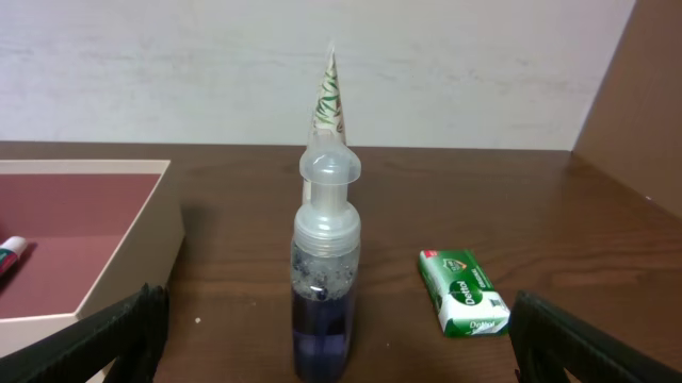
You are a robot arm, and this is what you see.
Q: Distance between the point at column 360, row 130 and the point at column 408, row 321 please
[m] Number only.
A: 0.384
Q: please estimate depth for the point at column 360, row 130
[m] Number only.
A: 0.613
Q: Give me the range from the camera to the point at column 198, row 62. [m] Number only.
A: 0.524
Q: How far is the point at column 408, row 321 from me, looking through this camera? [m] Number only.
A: 0.300
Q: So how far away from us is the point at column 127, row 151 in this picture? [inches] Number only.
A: 21.8
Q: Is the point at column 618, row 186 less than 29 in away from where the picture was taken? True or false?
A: True.
